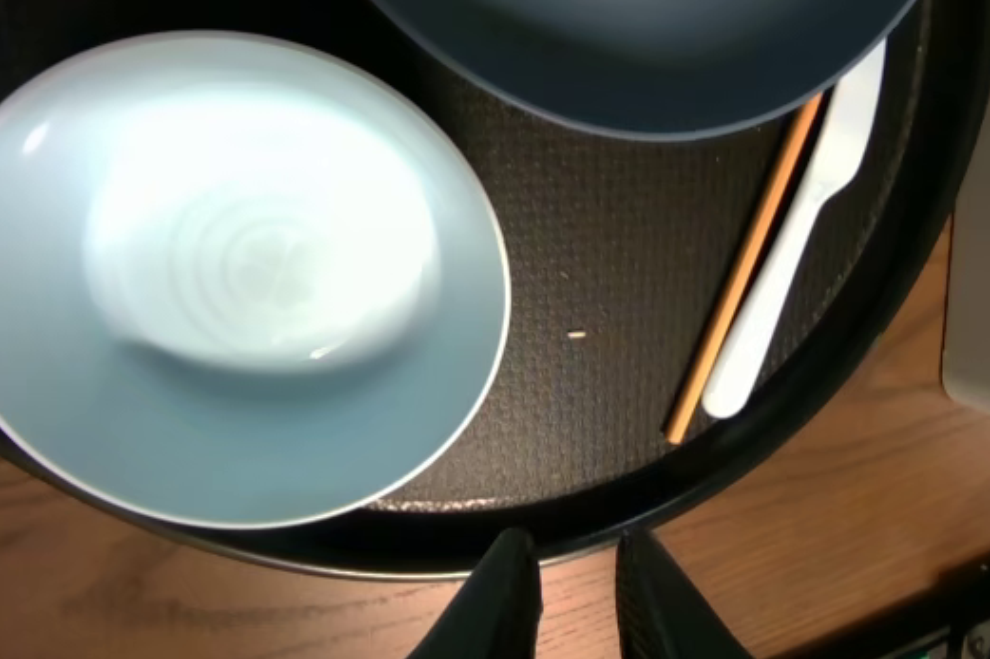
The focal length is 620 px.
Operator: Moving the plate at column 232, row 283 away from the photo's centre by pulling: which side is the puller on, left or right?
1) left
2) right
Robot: 1
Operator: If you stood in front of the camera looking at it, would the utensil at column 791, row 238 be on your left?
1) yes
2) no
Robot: 1
